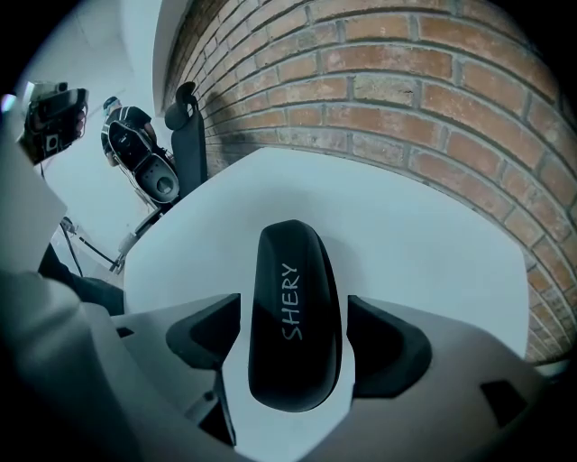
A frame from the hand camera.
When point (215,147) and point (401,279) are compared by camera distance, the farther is point (215,147).
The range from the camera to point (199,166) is 42.2 cm.
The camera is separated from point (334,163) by 29.6 cm.
